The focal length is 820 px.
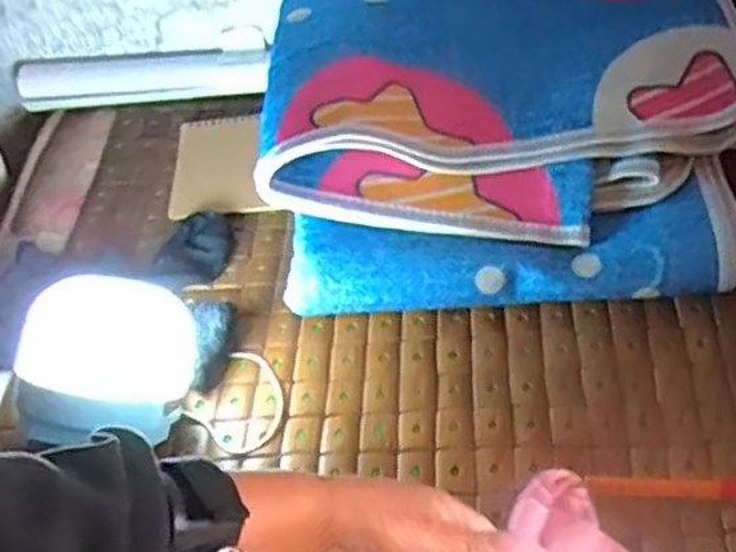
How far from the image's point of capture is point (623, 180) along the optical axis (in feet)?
2.406

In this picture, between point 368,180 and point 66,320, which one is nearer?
point 66,320

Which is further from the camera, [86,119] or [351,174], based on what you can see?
[86,119]

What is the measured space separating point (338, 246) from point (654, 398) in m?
0.312

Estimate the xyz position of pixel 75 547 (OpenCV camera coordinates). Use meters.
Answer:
(-0.117, 0.110, 0.346)

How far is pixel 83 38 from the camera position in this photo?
1039mm

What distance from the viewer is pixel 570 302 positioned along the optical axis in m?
0.738

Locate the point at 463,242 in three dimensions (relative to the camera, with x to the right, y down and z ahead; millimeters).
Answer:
(87, -31, 742)

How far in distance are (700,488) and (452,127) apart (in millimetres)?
387

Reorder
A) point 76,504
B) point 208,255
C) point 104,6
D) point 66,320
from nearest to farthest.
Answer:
1. point 76,504
2. point 66,320
3. point 208,255
4. point 104,6

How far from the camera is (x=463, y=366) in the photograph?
728 millimetres

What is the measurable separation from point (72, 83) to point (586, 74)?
644 millimetres

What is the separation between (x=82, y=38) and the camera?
103.8 cm

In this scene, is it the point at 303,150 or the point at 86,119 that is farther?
the point at 86,119

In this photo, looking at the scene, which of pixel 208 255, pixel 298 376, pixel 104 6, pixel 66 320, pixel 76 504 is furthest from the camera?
pixel 104 6

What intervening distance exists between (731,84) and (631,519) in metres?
0.418

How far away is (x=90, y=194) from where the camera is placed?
0.964m

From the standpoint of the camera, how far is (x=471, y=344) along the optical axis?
2.424ft

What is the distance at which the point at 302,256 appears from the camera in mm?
755

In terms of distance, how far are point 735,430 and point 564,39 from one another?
15.65 inches

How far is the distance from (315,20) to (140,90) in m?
0.295

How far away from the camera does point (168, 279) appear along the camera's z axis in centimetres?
82.5

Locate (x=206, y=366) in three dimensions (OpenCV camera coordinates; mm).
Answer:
(-144, 81, 754)
